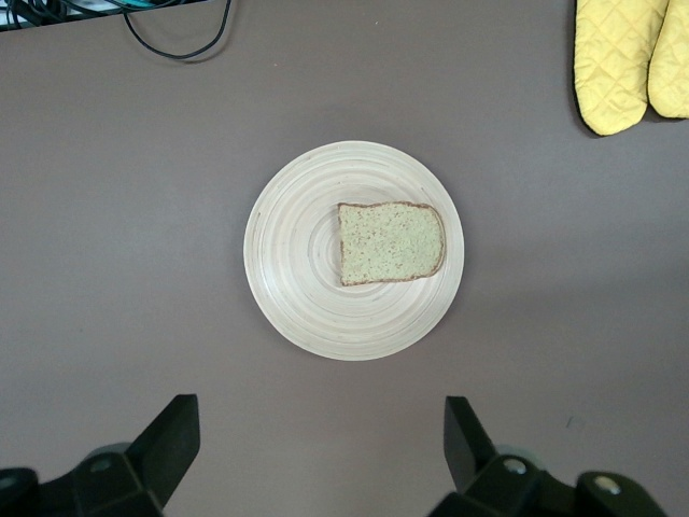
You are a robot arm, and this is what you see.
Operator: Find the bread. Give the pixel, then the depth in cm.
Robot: (x=390, y=242), 57.5 cm
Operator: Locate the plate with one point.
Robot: (x=323, y=318)
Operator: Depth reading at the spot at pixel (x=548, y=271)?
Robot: about 60.9 cm
